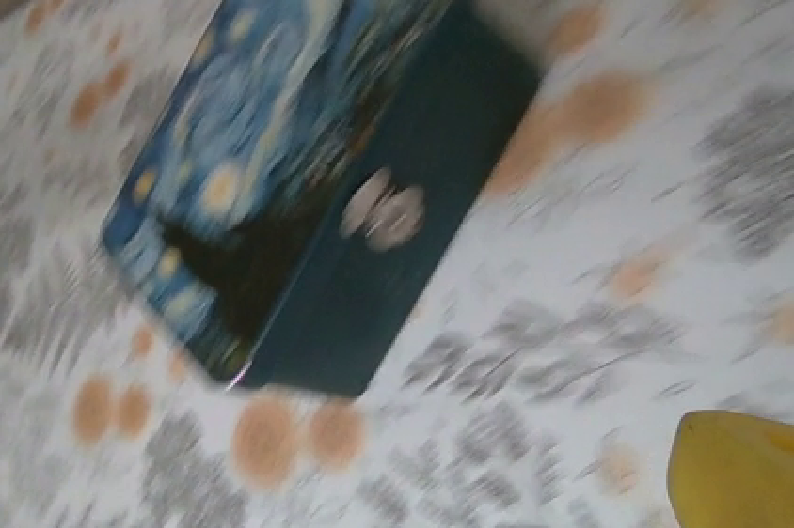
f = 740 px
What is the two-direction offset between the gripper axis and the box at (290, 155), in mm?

left by 1 millimeter, down by 40 millimeters

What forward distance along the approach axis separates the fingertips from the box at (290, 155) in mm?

185 millimeters

